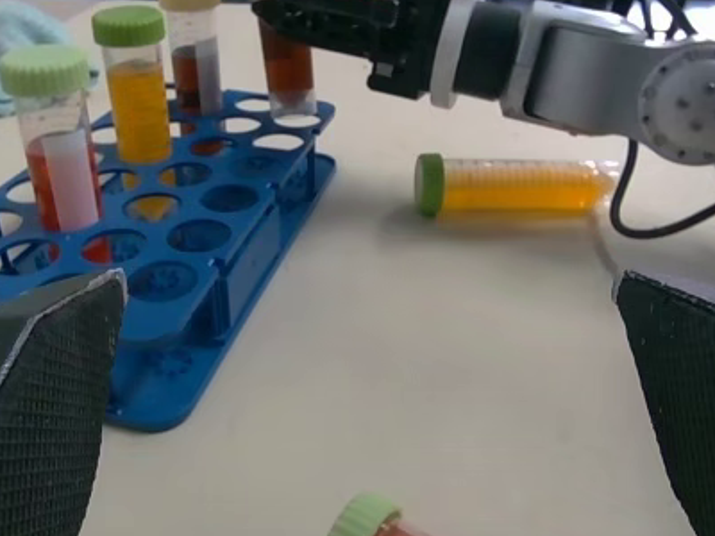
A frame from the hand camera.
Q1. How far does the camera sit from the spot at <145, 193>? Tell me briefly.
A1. It's 32 centimetres away.

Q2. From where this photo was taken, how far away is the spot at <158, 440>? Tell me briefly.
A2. 26 centimetres, roughly.

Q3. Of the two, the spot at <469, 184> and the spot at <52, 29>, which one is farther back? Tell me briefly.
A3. The spot at <52, 29>, it's more distant.

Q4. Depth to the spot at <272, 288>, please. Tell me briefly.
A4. It's about 34 centimetres away.

